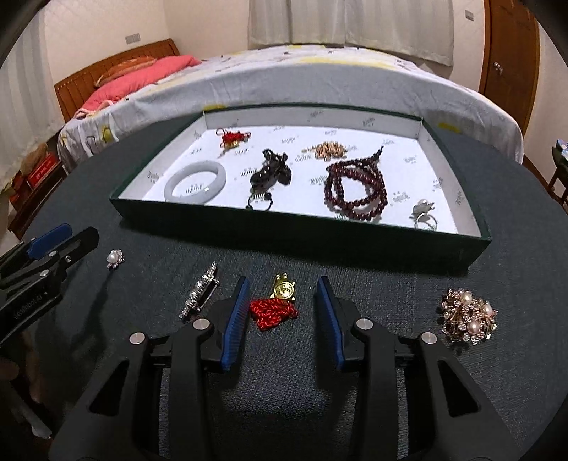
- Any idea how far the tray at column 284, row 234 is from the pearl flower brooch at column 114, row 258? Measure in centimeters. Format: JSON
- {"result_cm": 15.7}
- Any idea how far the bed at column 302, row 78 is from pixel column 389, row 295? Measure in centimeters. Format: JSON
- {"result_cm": 45.8}
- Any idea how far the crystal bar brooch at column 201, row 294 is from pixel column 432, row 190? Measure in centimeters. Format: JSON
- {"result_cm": 22.0}
